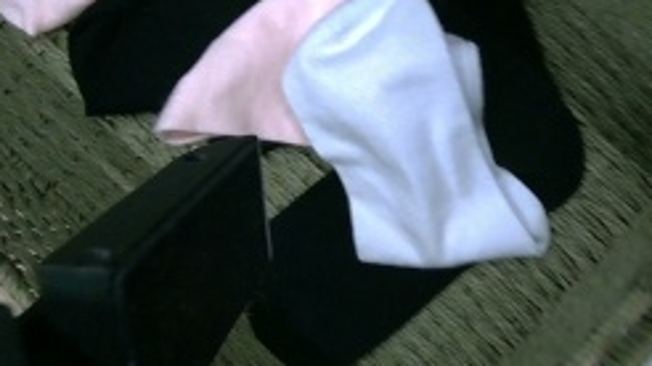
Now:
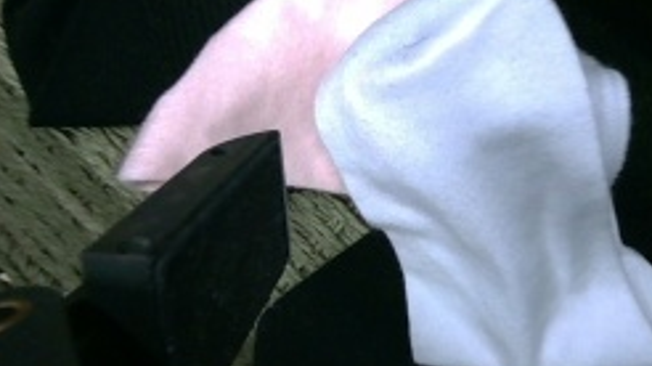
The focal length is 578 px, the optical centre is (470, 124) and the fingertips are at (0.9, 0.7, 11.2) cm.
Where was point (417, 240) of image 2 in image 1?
[355, 168]
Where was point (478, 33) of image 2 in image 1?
[381, 22]
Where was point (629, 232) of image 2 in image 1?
[500, 156]
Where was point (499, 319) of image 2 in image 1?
[412, 216]
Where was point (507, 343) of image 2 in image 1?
[420, 236]
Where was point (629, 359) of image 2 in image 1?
[505, 242]
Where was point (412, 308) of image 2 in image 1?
[355, 220]
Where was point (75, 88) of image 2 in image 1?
[117, 87]
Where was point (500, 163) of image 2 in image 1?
[399, 99]
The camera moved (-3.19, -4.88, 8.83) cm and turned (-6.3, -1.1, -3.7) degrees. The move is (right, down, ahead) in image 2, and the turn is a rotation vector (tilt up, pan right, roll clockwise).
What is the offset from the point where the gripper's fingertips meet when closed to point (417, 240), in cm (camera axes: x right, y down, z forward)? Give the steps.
In image 1: (355, 168)
Lens distortion: small
With the camera's turn undone = (355, 168) rotated by (6.3, 1.1, 3.7) degrees = (366, 97)
Parallax in y = 97 - 240 = -143 px
Pixels from centre = 97 - 124 = -27 px
Depth = (focal length * move down - pixels from centre * move ahead) / parallax = (578 * (-4.88) - (-27) * 8.83) / (-143) = (-2820.64 - (-238.41)) / (-143) = -2582.23 / (-143) = 18.1 cm
Right of the camera = (x - centre x) * depth / focal length = (417 - 470) * 18.1 / 578 = -1.7 cm
Down from the camera = (y - centre y) * depth / focal length = (240 - 124) * 18.1 / 578 = 3.6 cm
From the fingertips = (right, down, depth) - fingertips = (-1.7, 3.6, 18.1) - (0.9, 0.7, 11.2) = (-2.6, 2.9, 6.9) cm
Is that point where the fingertips would close? no
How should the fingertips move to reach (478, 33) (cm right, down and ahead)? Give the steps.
In image 1: (381, 22)
Lens distortion: small
With the camera's turn undone = (381, 22) rotated by (6.3, 1.1, 3.7) degrees = (399, -50)
Parallax in y = -50 - 33 = -83 px
Pixels from centre = -50 - 124 = -174 px
Depth = (focal length * move down - pixels from centre * move ahead) / parallax = (578 * (-4.88) - (-174) * 8.83) / (-83) = (-2820.64 - (-1536.42)) / (-83) = -1284.22 / (-83) = 15.5 cm
Right of the camera = (x - centre x) * depth / focal length = (478 - 470) * 15.5 / 578 = 0.2 cm
Down from the camera = (y - centre y) * depth / focal length = (33 - 124) * 15.5 / 578 = -2.4 cm
From the fingertips = (right, down, depth) - fingertips = (0.2, -2.4, 15.5) - (0.9, 0.7, 11.2) = (-0.7, -3.1, 4.3) cm
Is that point where the fingertips would close? no
